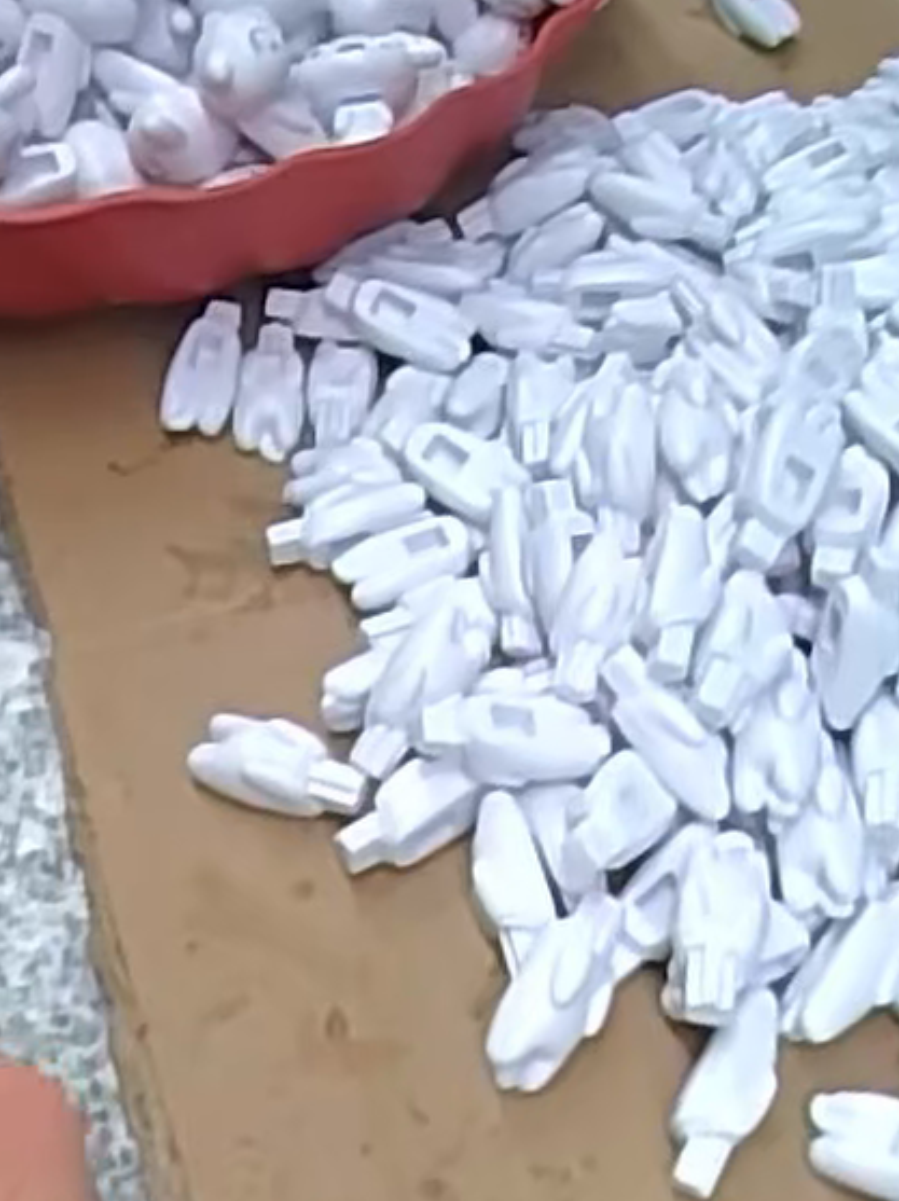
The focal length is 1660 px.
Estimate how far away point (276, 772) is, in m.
0.256
